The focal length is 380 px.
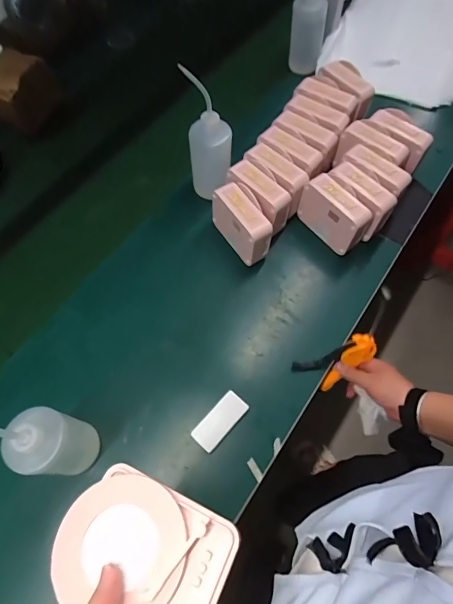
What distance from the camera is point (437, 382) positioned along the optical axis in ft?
4.89

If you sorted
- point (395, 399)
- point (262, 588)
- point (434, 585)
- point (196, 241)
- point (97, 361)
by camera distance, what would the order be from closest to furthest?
point (434, 585) < point (395, 399) < point (97, 361) < point (196, 241) < point (262, 588)

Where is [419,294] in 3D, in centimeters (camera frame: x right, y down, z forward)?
(68.5, -2.8, 135.7)

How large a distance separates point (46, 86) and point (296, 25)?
1.861 feet

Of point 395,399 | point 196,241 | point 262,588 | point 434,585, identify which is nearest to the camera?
point 434,585

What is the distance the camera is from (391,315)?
4.641 ft

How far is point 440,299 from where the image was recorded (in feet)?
4.43

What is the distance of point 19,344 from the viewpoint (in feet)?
2.13

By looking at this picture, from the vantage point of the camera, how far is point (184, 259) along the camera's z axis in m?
0.72

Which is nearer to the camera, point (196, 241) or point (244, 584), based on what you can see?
point (196, 241)

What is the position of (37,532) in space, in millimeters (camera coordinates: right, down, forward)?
(-294, 359, 596)

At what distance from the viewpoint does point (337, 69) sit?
767 mm

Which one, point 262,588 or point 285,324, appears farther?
point 262,588

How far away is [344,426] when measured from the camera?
47.48 inches

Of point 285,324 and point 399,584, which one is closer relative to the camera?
point 399,584

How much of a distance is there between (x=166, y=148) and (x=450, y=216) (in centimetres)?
89.7

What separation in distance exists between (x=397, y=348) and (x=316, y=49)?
3.512 ft

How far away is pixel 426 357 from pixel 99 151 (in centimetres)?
134.0

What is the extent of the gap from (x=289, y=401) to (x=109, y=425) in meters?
0.29

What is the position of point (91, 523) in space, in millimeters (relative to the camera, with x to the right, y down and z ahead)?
(-107, 177, 304)

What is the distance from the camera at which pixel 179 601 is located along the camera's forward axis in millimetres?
281

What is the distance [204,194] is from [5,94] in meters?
0.45

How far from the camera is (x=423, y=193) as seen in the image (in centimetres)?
73.6
